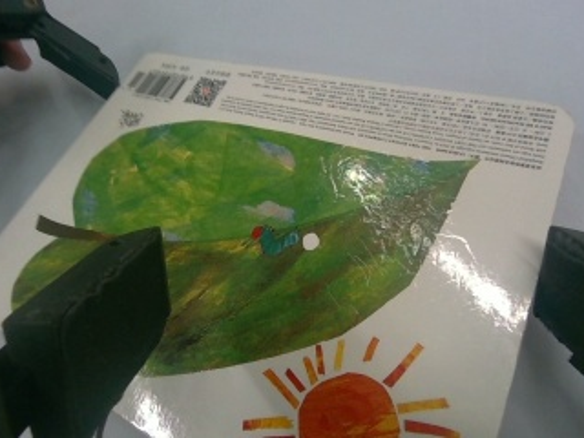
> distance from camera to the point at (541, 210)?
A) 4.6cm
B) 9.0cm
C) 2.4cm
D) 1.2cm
B
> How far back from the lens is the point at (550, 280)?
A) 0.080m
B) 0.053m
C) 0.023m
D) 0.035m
A
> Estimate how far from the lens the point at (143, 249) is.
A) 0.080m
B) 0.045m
A
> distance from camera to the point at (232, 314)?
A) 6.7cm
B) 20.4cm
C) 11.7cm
C
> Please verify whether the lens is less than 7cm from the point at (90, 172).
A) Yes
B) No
B
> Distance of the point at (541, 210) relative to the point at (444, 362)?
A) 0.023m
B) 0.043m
B
